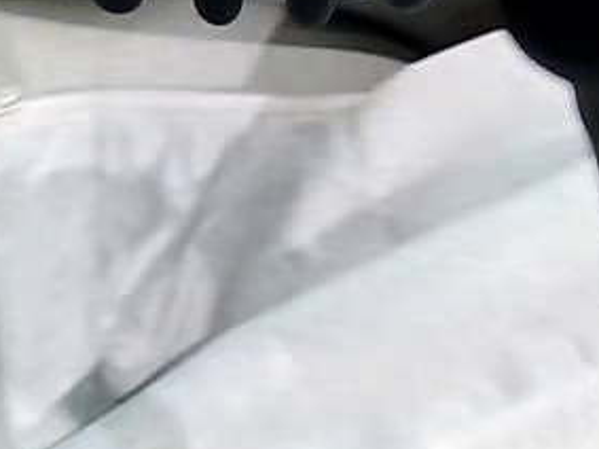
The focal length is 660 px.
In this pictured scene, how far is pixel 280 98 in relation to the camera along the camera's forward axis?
0.33m

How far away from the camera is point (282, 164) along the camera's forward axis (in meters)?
0.28

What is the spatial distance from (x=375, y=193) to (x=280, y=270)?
47mm

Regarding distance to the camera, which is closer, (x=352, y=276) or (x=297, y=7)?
(x=297, y=7)

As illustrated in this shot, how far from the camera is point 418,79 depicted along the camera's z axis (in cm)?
26.4

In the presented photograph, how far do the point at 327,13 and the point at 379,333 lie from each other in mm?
125

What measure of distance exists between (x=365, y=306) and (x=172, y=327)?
0.08 meters

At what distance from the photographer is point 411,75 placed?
26.6 cm

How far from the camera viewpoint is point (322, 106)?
11.60 inches

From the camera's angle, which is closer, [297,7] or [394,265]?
[297,7]

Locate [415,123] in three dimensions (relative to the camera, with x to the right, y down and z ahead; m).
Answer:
(0.046, -0.040, 0.257)

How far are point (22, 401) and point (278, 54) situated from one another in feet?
0.66

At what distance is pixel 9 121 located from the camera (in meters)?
0.26

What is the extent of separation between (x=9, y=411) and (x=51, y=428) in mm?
19

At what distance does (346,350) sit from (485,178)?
0.08 m

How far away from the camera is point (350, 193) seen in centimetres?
25.7

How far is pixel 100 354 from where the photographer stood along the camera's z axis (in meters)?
0.27

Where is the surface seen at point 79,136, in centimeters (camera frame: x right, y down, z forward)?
(-9.2, -3.7, 27.5)

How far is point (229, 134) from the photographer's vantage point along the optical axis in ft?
1.02

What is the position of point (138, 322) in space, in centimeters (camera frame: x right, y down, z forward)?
(-6.5, 4.0, 27.6)
